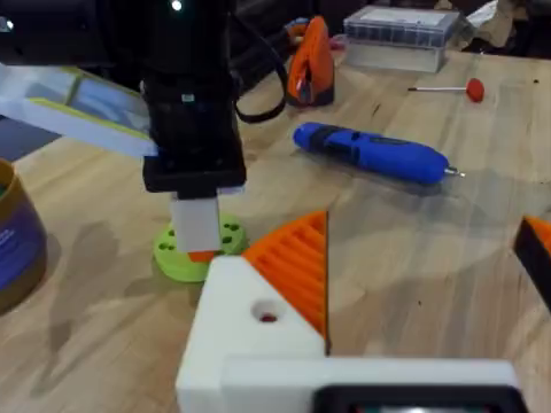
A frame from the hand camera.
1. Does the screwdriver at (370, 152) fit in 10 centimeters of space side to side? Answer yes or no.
yes
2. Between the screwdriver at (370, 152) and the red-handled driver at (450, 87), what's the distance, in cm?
approx. 31.9 centimeters
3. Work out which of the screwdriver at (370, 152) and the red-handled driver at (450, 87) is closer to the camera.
the screwdriver
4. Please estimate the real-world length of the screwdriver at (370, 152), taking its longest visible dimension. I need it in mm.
approx. 206 millimeters
